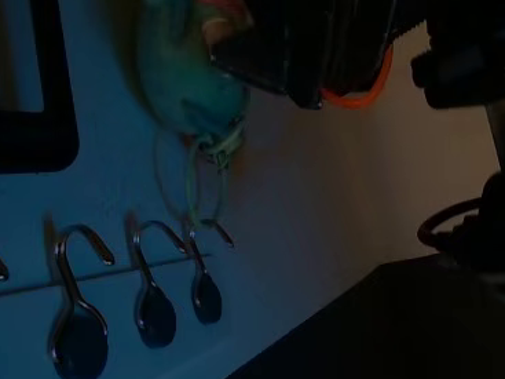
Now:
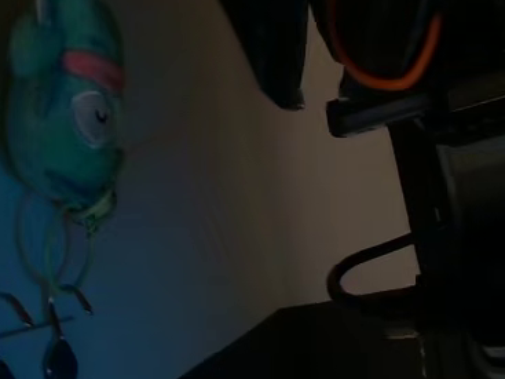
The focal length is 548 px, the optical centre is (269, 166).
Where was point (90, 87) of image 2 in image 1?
[218, 14]
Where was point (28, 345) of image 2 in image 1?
[177, 276]
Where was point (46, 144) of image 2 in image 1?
[181, 73]
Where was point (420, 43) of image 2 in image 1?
on the gripper
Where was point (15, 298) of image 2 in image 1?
[162, 230]
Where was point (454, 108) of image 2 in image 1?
moved
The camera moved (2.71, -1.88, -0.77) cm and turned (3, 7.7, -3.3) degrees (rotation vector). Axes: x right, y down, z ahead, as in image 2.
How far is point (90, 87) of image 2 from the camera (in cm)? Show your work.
In image 1: (218, 14)
Lens distortion: small
Without the rotation = (218, 14) rotated by (-3, -7.7, 3.3) degrees = (152, 37)
Parallax in x = 152 - 90 = 62 px
Pixels from centre = 152 - 269 = -117 px
Depth = (focal length * move right - pixels from centre * move ahead) / parallax = (548 * 2.71 - (-117) * (-0.77)) / 62 = (1485.08 - 90.09) / 62 = 1394.99 / 62 = 22.5 cm
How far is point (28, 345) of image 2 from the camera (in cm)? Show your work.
In image 1: (177, 276)
Lens distortion: small
Without the rotation = (177, 276) rotated by (-3, -7.7, 3.3) degrees = (90, 303)
Parallax in x = 90 - 28 = 62 px
Pixels from centre = 90 - 269 = -179 px
Depth = (focal length * move right - pixels from centre * move ahead) / parallax = (548 * 2.71 - (-179) * (-0.77)) / 62 = (1485.08 - 137.83) / 62 = 1347.25 / 62 = 21.7 cm
